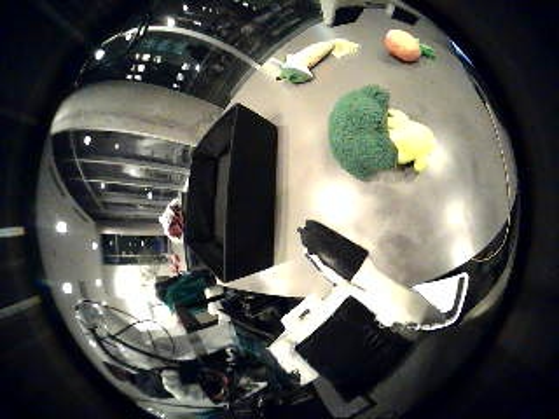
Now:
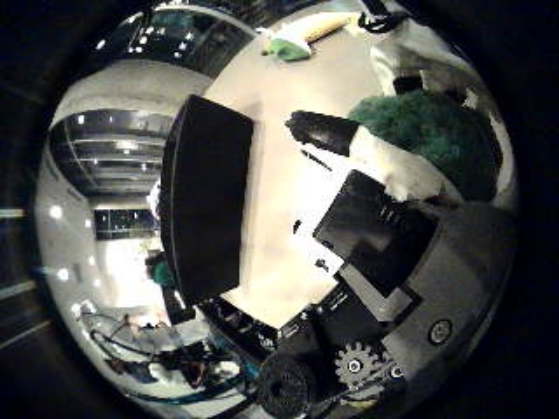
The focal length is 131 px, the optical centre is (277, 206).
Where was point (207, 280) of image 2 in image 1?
[248, 250]
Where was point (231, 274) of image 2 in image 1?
[267, 250]
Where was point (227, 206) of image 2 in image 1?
[265, 185]
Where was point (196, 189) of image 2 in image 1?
[245, 166]
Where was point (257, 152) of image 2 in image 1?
[284, 146]
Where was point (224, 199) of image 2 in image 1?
[263, 178]
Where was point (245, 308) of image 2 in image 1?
[280, 289]
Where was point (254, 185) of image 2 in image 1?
[284, 169]
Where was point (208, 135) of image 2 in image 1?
[251, 131]
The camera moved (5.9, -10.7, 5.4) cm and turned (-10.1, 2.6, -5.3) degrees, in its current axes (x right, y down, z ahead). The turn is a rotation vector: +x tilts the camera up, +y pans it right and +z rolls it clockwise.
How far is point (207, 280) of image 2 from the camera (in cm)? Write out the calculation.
In image 1: (248, 250)
Lens distortion: too large to triangulate
Estimated depth ≈ 21.7 cm
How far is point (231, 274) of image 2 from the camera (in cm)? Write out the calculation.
In image 1: (267, 250)
Lens distortion: too large to triangulate
Estimated depth ≈ 26.5 cm
